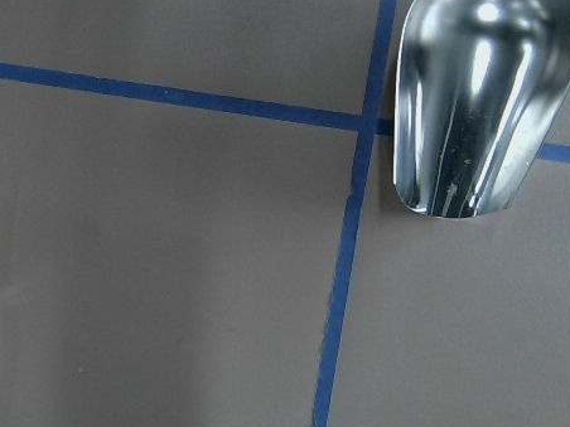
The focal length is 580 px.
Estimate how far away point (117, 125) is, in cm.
36.1
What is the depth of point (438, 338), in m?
0.352
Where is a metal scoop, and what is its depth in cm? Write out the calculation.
Position in the image: (494, 28)
Opposite edges: (401, 39), (559, 104)
Apparent span = √((559 − 401)² + (104 − 39)²) = 171 px
True span ≈ 9.4 cm
Depth = focal length × true span ÷ apparent span = 580 × 9.4 ÷ 171 = 31.9 cm
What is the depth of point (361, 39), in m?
0.353
